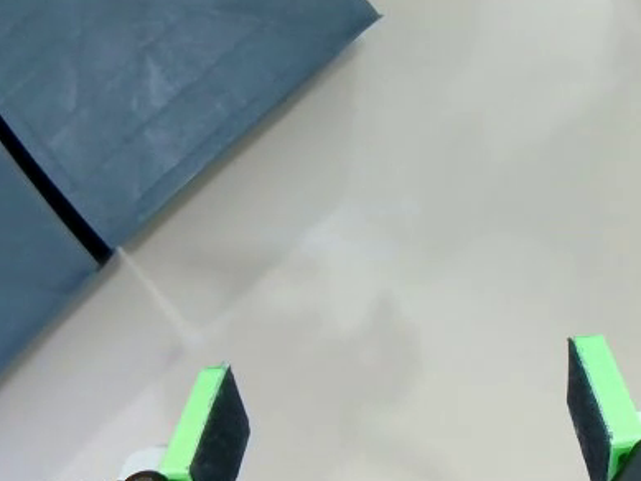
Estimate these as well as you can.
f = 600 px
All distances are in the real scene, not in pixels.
* **the spot at (453, 56) to the spot at (538, 401) straight line:** 25.8 cm
* **measured distance the spot at (625, 182) to the spot at (221, 275):** 30.5 cm
* **the spot at (521, 201) depth value:** 40.9 cm
